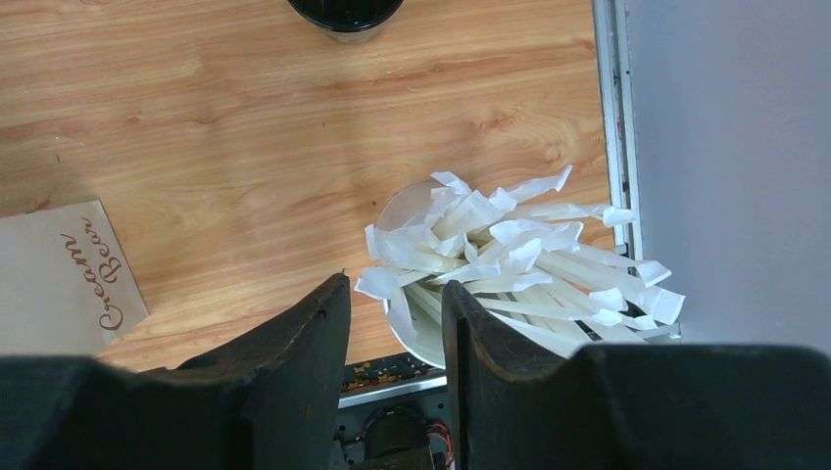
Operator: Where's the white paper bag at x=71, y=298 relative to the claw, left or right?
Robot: left
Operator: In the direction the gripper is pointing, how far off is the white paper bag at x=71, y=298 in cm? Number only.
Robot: 7.2
